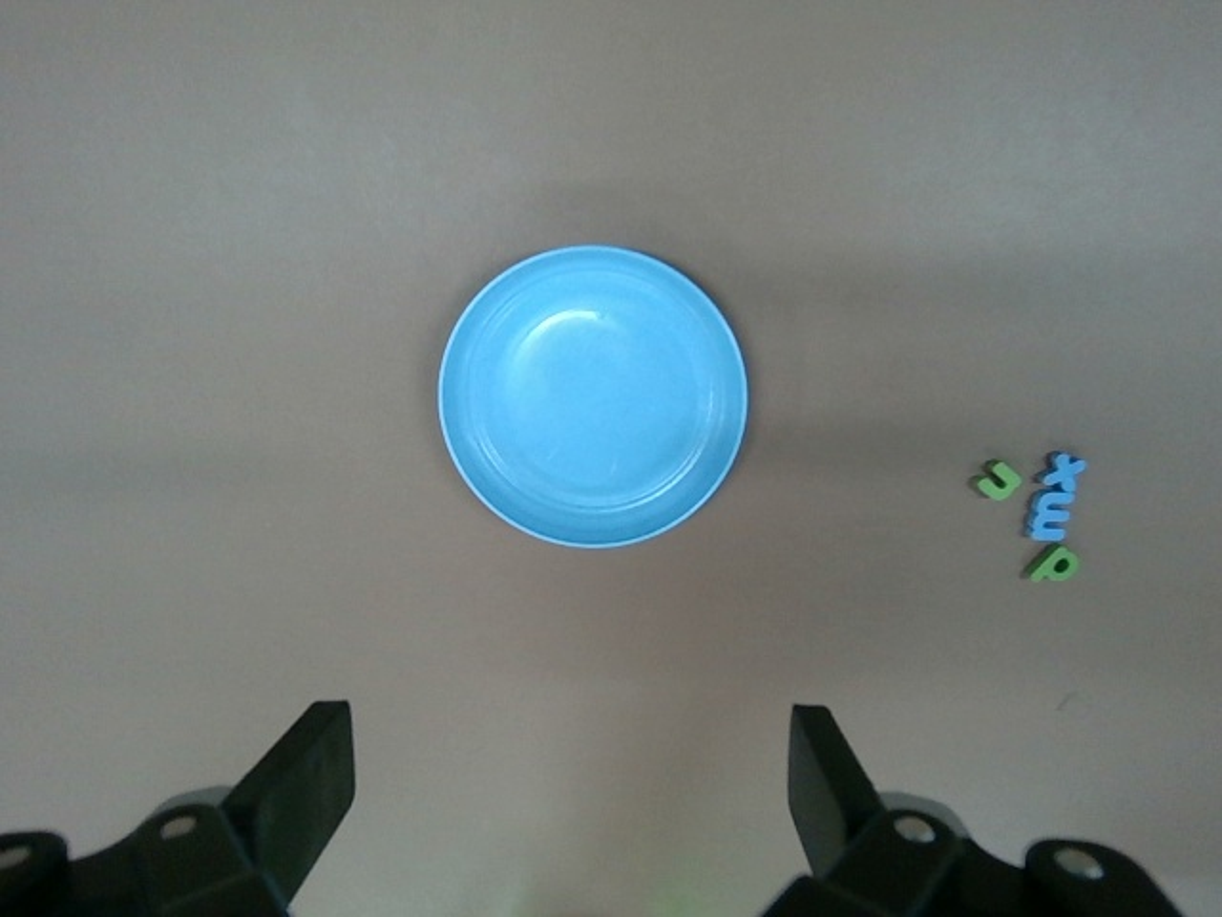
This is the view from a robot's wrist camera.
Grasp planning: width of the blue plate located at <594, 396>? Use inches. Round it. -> 8
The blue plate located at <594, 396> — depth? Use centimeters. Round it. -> 50
